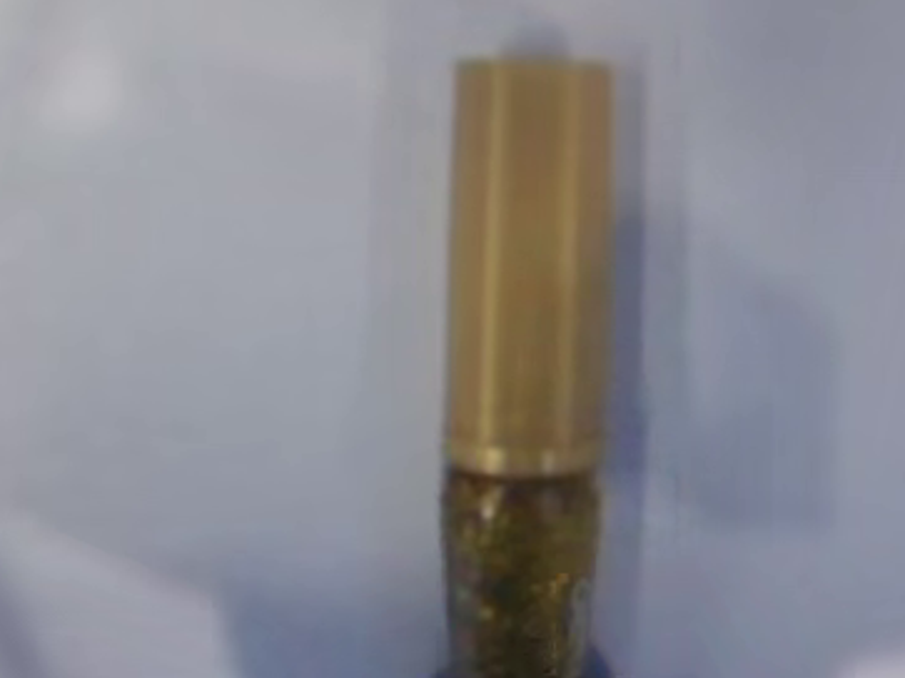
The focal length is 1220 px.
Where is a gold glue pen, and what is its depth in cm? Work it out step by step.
Location: (529, 240)
Edge pixels: (447, 583), (589, 588)
Size in the image = √((589 - 447)² + (588 - 583)²) = 142 px
Actual size ≈ 1.2 cm
Depth = focal length · actual size / size in the image = 1220 · 1.2 / 142 = 10.3 cm
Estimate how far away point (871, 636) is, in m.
0.11
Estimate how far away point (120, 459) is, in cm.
11.8
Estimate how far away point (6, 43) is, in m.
0.10
